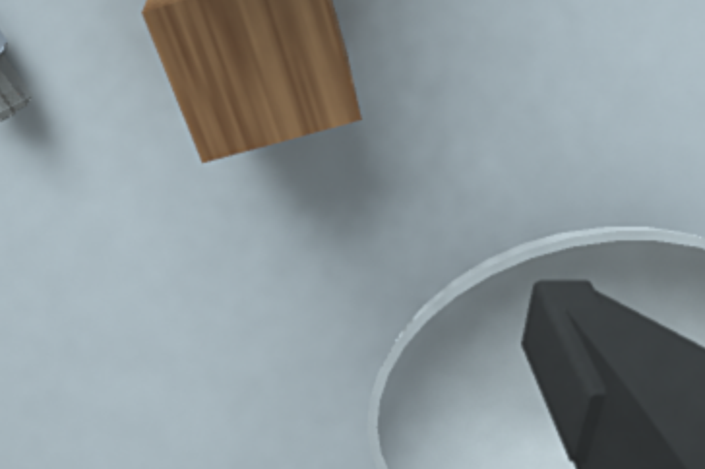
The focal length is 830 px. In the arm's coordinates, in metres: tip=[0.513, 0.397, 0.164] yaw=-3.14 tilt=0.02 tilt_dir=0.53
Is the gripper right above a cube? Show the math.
Cube: pixel (252, 41)
Spot straight below the gripper: (258, 86)
Gap right in the picture ≈ -0.002 m
Gap up in the picture ≈ 0.010 m
Picture right, in the arm's axes = (cos(yaw), sin(yaw)) = (cos(-3.14), sin(-3.14)) = (-1.000, -0.002)
Picture up, in the arm's axes = (-sin(yaw), cos(yaw)) = (0.002, -1.000)
Move = gap right · picture right + gap up · picture up = -0.002 · (-1.000, -0.002) + 0.010 · (0.002, -1.000) = (0.002, -0.010) m
Goal = tip + move = (0.513, 0.397) + (0.002, -0.010) = (0.515, 0.387) m
Length of the move = √(0.002² + (-0.010)²) = 0.010 m
Lined up (within 0.02 m)? 0.010 < 0.02, so yes
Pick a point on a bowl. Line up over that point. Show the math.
Bowl: pixel (489, 407)
Spot straight below the gripper: (258, 86)
Gap right in the picture ≈ 0.078 m
Gap up in the picture ≈ -0.132 m
Picture right, in the arm's axes = (cos(yaw), sin(yaw)) = (cos(-3.14), sin(-3.14)) = (-1.000, -0.002)
Picture up, in the arm's axes = (-sin(yaw), cos(yaw)) = (0.002, -1.000)
Move = gap right · picture right + gap up · picture up = 0.078 · (-1.000, -0.002) + (-0.132) · (0.002, -1.000) = (-0.078, 0.132) m
Goal = tip + move = (0.513, 0.397) + (-0.078, 0.132) = (0.435, 0.529) m
Length of the move = √((-0.078)² + 0.132²) = 0.153 m
Lined up already (within 0.02 m)? 0.153 ≥ 0.02, so no
